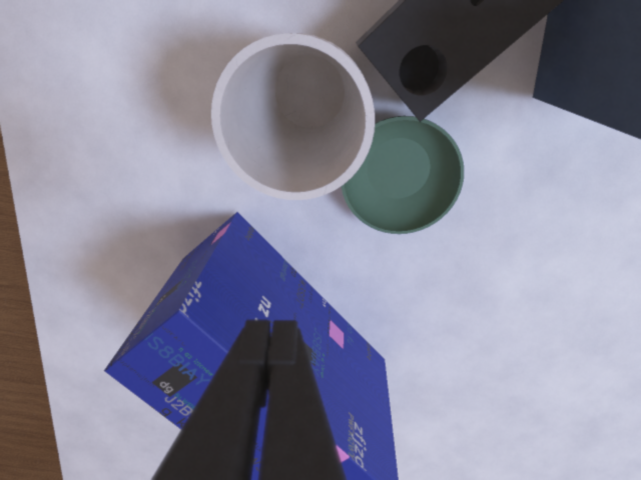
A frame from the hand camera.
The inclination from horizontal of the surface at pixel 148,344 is 1 degree.
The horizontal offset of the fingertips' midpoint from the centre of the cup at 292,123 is 34 mm.
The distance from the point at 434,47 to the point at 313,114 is 101 mm.
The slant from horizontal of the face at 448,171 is 49 degrees.
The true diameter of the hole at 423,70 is 27 mm.
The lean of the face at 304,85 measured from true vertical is 90 degrees.
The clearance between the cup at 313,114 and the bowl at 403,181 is 11 mm.
